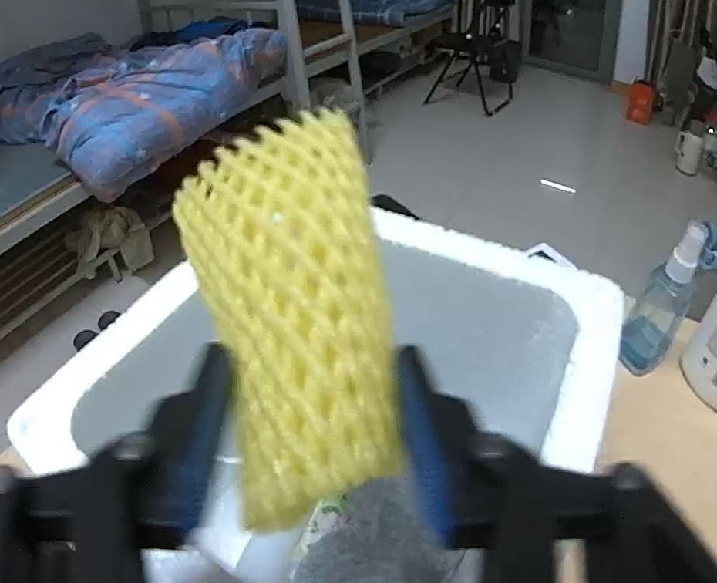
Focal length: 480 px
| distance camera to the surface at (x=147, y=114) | 42.9in |
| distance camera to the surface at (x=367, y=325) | 4.6in |
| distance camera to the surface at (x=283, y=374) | 4.3in |
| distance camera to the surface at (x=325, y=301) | 4.5in |
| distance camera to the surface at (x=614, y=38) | 104.9in |
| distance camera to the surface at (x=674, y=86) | 86.8in |
